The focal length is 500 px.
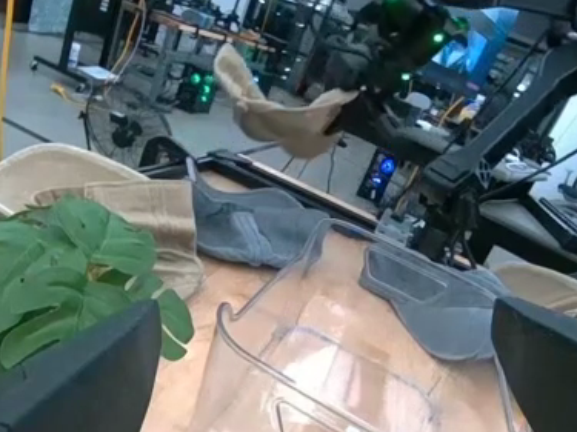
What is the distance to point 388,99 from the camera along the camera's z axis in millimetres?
620

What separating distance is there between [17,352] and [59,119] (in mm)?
3901

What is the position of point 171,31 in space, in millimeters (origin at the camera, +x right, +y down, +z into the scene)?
(-1264, -1984, 5350)

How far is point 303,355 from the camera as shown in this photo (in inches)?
17.02

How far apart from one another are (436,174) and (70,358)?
2.303 ft

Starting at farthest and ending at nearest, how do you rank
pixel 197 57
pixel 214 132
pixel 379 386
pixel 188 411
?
pixel 197 57 > pixel 214 132 > pixel 379 386 > pixel 188 411

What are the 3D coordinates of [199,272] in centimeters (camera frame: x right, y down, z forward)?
(-8.5, 5.4, 47.1)

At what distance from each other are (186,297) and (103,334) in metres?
0.359

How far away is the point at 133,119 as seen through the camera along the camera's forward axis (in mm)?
2748

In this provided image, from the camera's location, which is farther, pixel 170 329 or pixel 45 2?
pixel 45 2

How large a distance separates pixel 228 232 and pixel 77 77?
486.7 centimetres

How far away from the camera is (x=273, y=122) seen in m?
0.608

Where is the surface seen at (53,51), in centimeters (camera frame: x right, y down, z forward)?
(-247.1, -172.4, 515.5)

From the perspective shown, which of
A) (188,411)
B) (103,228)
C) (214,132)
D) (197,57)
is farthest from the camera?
(197,57)

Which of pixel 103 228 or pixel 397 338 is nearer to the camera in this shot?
pixel 103 228

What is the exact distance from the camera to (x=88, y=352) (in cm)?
7.8

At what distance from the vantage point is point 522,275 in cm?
67.0

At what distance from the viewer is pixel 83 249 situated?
0.201 metres

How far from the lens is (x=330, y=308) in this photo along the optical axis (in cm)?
53.2

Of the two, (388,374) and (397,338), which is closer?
(388,374)

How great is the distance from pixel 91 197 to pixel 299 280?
0.232 metres

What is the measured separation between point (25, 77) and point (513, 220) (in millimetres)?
4415

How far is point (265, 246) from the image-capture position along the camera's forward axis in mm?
553
